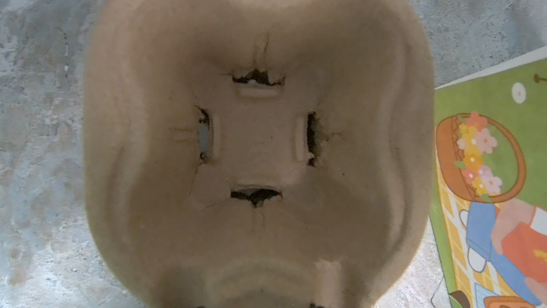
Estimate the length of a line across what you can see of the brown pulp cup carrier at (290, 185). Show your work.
Actual span ≈ 9.8 cm
Opposite edges: (85, 185), (431, 185)
Apparent span = 431 − 85 = 346 px
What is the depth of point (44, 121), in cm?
15.3
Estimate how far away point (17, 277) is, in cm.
15.0
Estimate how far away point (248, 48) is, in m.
0.110
